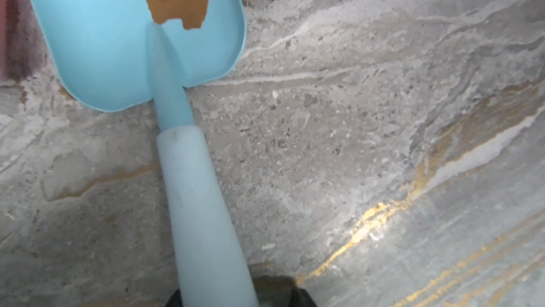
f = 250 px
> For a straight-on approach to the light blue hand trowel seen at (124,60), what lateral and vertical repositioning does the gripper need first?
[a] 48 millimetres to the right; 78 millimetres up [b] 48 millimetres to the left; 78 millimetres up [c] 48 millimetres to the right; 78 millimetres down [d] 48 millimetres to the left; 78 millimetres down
[b] 48 millimetres to the left; 78 millimetres up
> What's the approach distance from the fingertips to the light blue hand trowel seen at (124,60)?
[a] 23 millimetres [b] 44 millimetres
[b] 44 millimetres
